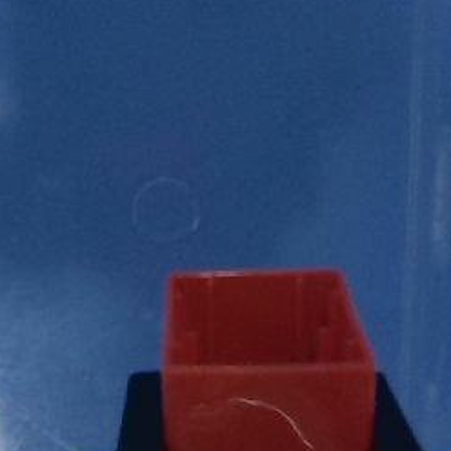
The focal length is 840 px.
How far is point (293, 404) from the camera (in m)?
0.12
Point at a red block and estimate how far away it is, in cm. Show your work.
Pixel: (268, 371)
Endpoints: (164, 412), (373, 412)
Size in pixels = 373 - 164 = 209 px
Actual size ≈ 2.9 cm
Depth = focal length * actual size / size in pixels = 840 * 2.9 / 209 = 11.7 cm
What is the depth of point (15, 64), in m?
0.19
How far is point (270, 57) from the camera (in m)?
0.20
